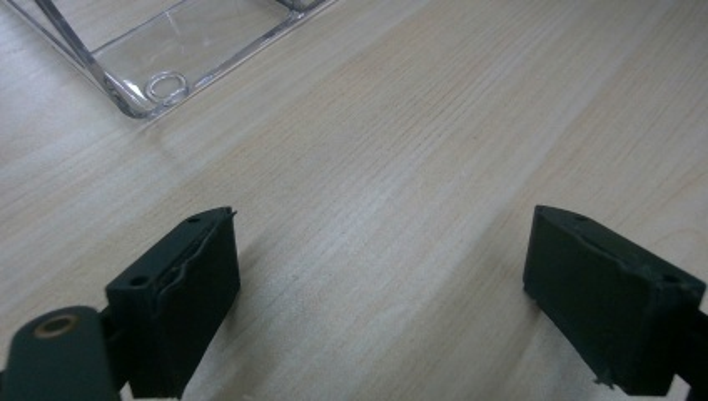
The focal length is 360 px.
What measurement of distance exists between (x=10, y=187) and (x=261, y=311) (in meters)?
0.101

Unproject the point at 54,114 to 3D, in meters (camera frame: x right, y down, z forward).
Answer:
(-0.118, -0.034, 0.141)

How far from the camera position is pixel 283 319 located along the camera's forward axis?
10.4 cm

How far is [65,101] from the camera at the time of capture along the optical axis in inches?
5.70

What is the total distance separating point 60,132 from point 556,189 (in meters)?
0.184

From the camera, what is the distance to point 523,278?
0.357ft

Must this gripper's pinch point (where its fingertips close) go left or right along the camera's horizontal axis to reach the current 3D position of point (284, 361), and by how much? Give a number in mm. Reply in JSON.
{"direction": "left", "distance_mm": 28}

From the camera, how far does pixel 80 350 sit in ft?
0.168

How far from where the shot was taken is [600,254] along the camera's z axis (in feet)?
0.228

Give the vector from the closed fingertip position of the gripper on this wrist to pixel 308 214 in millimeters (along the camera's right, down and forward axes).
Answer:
(-25, -3, 7)

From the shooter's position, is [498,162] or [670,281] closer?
[670,281]

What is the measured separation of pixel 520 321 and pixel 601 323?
35 mm

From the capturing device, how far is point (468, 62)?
156 mm

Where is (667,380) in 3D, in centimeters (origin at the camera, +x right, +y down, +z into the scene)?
(5.5, 3.2, 6.4)

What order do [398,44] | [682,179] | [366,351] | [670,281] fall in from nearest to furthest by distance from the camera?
[670,281] → [366,351] → [682,179] → [398,44]

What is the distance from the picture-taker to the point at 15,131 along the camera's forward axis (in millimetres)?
137

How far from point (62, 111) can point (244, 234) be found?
96 millimetres

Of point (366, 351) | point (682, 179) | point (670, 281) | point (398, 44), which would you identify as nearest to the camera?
point (670, 281)

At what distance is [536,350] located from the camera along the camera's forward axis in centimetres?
10.0

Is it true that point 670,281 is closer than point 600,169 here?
Yes

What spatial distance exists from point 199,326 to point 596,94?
0.166m

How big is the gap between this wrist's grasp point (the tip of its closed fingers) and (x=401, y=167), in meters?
0.026

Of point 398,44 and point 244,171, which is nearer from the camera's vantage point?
point 244,171

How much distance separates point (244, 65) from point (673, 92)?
0.179 m

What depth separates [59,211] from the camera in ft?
0.394

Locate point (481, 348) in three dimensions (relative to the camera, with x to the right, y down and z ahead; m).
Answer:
(0.035, 0.041, 0.100)

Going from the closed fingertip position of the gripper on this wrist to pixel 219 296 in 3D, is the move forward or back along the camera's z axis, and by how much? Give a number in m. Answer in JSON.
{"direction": "back", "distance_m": 0.032}
